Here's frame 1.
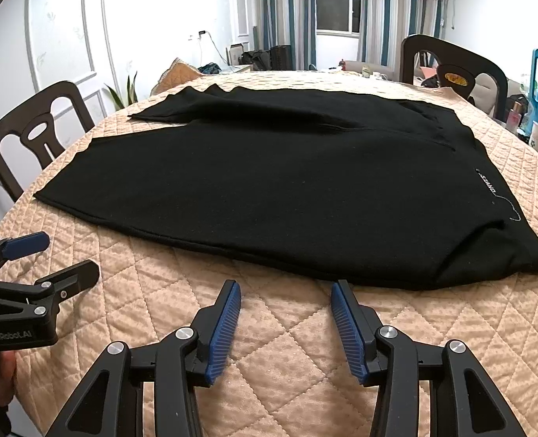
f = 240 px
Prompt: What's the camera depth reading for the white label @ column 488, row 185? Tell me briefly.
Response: It's about 6.0 inches away.

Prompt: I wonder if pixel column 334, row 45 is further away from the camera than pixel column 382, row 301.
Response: Yes

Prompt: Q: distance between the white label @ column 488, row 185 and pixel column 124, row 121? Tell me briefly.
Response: Approximately 20.5 inches.

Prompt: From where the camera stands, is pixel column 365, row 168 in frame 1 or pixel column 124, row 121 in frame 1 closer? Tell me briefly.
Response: The nearer one is pixel column 365, row 168 in frame 1.

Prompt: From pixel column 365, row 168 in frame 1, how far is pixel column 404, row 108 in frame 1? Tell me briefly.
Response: approx 8.1 inches

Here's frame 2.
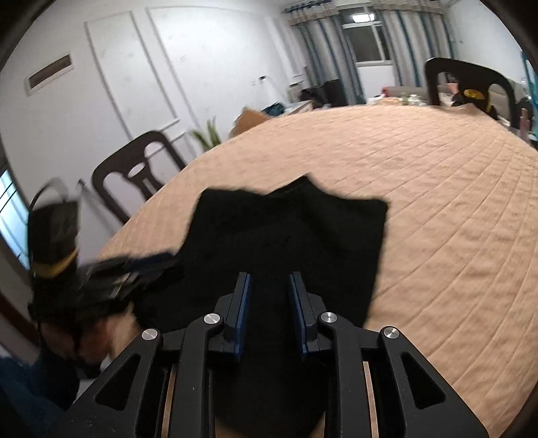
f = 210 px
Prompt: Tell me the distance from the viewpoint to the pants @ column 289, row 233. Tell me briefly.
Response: 7.1 inches or so.

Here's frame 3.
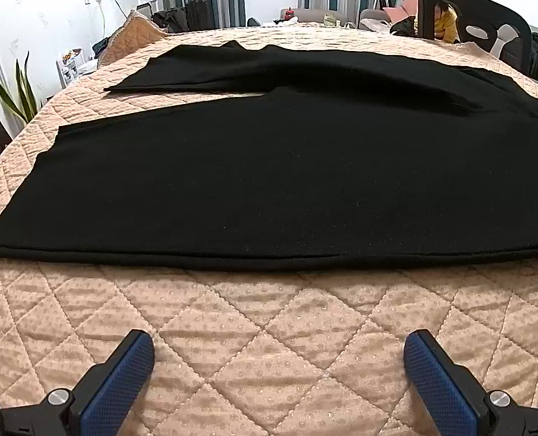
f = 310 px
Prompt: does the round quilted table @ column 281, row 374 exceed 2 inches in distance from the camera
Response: Yes

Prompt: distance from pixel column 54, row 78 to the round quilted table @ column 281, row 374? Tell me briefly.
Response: approx 85.5 inches

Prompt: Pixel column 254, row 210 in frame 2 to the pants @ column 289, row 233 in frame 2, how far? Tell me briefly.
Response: About 2.1 inches apart.

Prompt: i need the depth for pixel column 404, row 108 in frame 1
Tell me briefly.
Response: About 11.0 inches from the camera.

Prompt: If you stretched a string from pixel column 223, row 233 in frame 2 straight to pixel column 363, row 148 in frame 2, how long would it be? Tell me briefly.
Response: About 10.4 inches, straight-line.

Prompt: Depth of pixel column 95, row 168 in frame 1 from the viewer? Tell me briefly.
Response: It's about 8.7 inches away.

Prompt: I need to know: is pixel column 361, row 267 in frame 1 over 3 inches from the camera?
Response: Yes

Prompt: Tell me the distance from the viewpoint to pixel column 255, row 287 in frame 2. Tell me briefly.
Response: About 5.9 inches.

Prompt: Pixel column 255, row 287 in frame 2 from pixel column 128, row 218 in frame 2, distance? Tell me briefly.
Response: Estimated: 27.5 inches.

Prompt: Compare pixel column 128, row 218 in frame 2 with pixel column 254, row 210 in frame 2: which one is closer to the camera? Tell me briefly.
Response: Pixel column 254, row 210 in frame 2 is nearer the lens.

